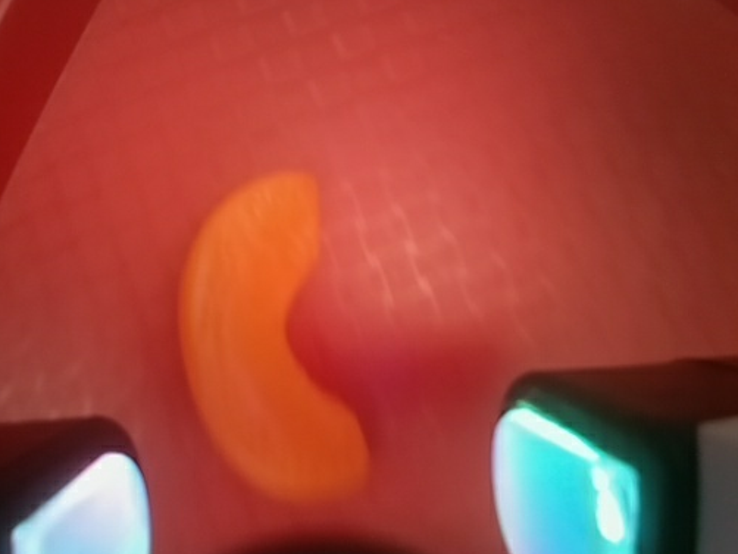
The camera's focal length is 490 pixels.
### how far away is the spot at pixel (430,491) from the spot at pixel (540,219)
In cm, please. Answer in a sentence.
The Euclidean distance from the spot at pixel (540,219) to the spot at pixel (430,491) measures 6.2 centimetres.

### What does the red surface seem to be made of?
Textured plastic or woven fabric

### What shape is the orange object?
It is a curved crescent with blunt ends.

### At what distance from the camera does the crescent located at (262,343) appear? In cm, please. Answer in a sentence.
The crescent located at (262,343) appears at a camera distance of 9.4 centimetres.

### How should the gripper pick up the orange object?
Grip it gently across its middle, in case it is soft and easily squashed.

